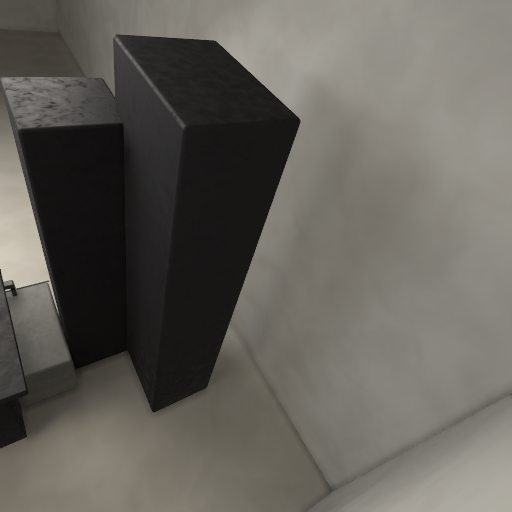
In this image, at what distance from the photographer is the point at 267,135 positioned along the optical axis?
1.23 m

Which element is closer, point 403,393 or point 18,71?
point 403,393

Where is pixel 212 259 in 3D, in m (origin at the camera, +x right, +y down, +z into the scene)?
(-0.189, 0.015, 1.594)

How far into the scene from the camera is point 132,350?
2694mm

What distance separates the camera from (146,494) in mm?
2308

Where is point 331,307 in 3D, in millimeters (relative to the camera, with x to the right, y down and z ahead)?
(434, 296, 2111)

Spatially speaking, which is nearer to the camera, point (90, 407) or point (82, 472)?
point (82, 472)

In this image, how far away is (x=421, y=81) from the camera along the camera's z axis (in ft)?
4.48

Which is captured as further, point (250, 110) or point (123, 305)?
point (123, 305)

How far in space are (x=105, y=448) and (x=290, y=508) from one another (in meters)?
1.29

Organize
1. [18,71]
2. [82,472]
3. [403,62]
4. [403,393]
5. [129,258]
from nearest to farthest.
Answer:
[403,62]
[403,393]
[129,258]
[82,472]
[18,71]

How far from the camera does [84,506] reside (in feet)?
7.20

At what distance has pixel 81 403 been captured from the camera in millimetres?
2566

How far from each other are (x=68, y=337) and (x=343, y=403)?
5.880 feet

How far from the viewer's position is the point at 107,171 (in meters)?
1.64

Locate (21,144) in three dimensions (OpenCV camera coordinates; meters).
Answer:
(-0.877, -0.417, 1.374)

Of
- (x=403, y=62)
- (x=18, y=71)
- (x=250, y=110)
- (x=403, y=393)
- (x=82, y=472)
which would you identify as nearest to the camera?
(x=250, y=110)

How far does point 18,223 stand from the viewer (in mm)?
3472

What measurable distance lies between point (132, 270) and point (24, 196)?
244.7 cm

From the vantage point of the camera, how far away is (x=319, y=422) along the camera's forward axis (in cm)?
251.2

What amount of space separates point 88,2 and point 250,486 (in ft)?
18.31

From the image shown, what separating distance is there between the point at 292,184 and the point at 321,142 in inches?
13.31

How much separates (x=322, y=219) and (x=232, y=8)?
4.583ft
